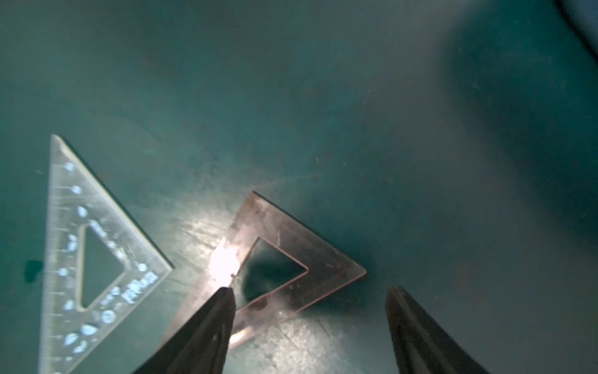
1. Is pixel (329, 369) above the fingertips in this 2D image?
No.
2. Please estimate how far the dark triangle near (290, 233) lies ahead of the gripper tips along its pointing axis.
2.9 centimeters from the fingertips.
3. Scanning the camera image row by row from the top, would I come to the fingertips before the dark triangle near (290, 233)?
No.
